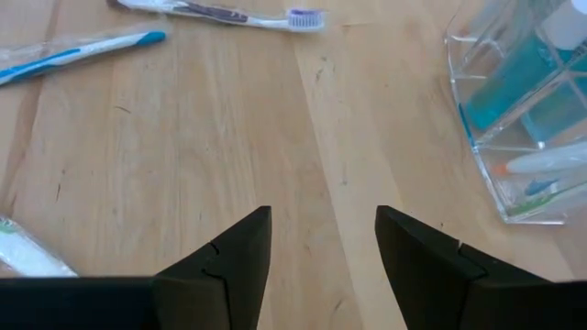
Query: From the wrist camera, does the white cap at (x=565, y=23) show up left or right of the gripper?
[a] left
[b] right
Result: [b] right
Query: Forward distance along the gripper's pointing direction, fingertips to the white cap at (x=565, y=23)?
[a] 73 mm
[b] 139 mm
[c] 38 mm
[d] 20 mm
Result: [a] 73 mm
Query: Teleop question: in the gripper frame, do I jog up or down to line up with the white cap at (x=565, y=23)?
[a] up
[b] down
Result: [a] up
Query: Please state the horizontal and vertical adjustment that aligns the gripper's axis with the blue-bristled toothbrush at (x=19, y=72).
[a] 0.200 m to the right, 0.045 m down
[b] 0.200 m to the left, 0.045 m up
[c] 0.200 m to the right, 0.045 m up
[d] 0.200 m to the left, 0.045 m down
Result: [b] 0.200 m to the left, 0.045 m up
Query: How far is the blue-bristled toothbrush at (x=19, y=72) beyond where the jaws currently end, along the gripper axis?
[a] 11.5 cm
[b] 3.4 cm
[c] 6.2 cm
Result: [a] 11.5 cm
